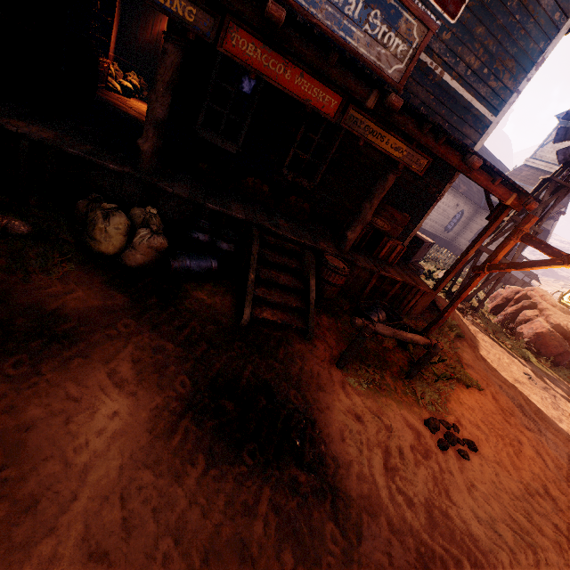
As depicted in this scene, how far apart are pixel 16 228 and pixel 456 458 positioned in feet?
19.3

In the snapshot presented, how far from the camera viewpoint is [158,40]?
35.3ft

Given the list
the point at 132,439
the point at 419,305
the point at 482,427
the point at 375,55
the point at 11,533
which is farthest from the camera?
the point at 419,305

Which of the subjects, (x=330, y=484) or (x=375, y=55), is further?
(x=375, y=55)

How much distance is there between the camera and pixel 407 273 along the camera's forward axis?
750 centimetres

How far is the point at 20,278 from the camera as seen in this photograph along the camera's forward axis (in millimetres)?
3164

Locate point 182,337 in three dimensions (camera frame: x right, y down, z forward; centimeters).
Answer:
(-128, 65, 355)

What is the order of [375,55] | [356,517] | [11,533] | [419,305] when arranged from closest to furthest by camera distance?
[11,533], [356,517], [375,55], [419,305]

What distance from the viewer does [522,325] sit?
11.6 meters

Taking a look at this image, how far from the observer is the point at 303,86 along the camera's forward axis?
13.7ft

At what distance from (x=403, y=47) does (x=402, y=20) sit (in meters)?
0.31

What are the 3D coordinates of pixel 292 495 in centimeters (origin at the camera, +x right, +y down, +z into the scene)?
(7, 194, 262)

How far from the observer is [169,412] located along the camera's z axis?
271cm

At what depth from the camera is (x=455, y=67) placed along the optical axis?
20.4 feet

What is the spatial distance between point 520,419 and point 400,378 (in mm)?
3335

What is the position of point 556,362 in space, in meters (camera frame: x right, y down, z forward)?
(10.30, 2.96, 10.83)

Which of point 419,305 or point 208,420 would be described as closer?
point 208,420

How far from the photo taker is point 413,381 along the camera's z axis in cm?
516

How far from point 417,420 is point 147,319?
4.17 meters

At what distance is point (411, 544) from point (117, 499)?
271 cm

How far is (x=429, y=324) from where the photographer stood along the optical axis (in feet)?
21.4

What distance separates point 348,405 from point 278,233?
3173 mm
